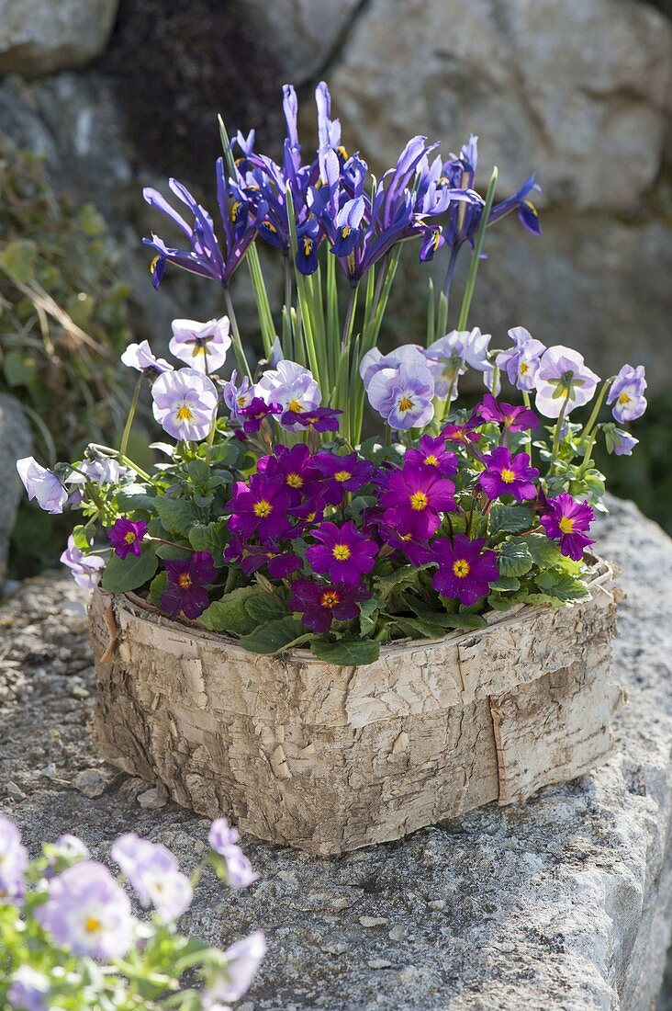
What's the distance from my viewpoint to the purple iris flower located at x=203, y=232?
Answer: 684 millimeters
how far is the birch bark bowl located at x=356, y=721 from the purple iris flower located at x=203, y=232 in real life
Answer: 226 millimeters
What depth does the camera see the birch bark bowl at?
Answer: 662 millimeters
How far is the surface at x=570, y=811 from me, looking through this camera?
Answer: 727 millimeters
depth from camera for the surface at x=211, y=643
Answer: 667 millimeters
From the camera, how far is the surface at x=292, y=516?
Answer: 662 millimeters
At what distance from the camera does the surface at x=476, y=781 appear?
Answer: 708 millimeters
